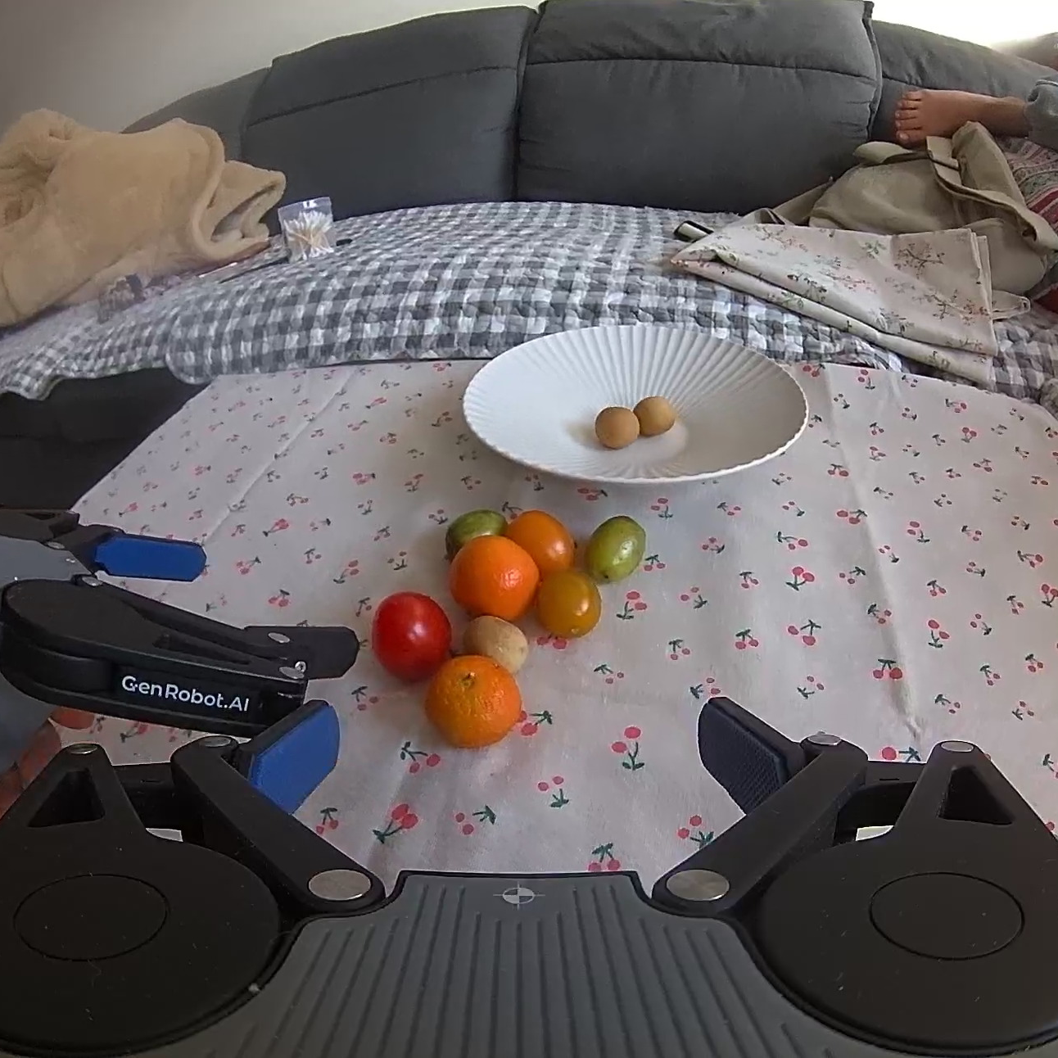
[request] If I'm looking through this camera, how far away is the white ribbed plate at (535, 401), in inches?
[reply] 15.8 in
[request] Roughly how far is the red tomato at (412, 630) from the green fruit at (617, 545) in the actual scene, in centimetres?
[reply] 10.5 cm
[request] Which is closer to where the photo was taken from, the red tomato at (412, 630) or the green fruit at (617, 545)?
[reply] The red tomato
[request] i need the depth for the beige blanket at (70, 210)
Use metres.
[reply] 0.818 m
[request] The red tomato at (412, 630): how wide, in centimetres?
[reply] 3.4 cm
